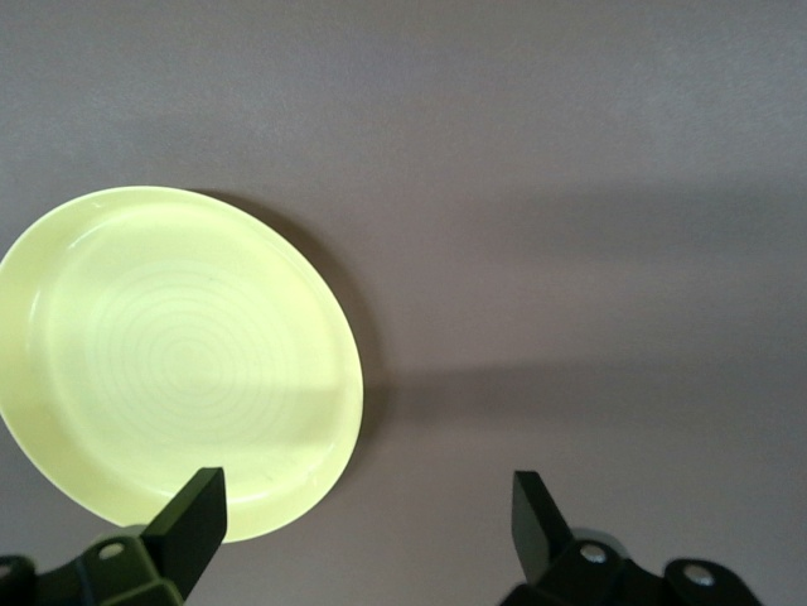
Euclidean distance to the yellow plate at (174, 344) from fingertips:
14 cm
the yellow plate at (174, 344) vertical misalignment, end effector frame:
3 cm up
